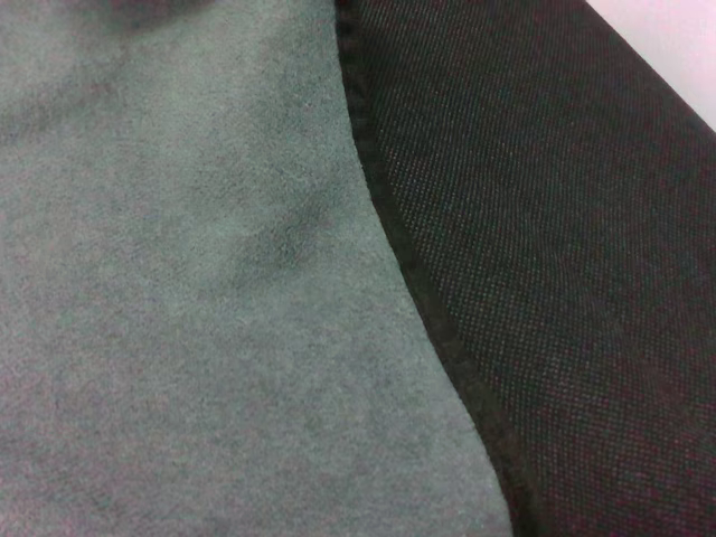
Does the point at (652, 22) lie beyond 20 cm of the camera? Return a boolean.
True
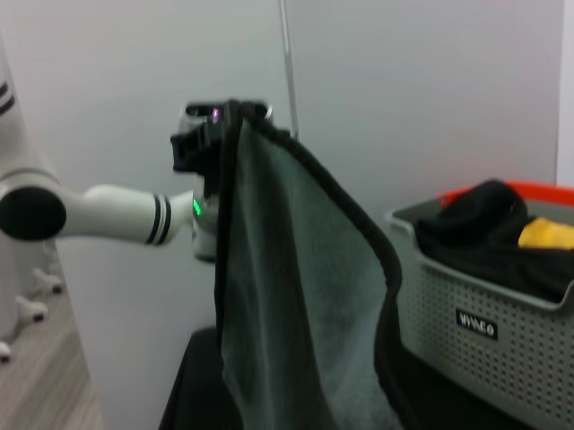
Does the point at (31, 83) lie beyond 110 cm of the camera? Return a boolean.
False
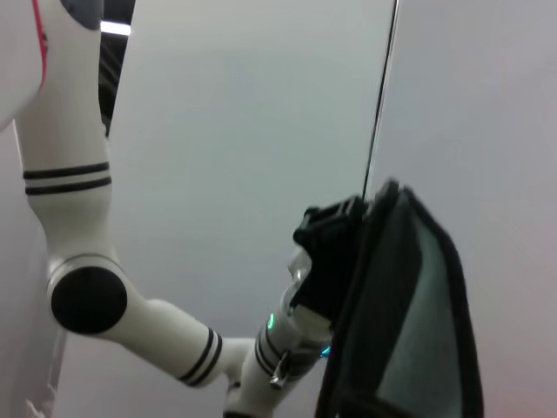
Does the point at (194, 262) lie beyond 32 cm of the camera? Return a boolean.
True
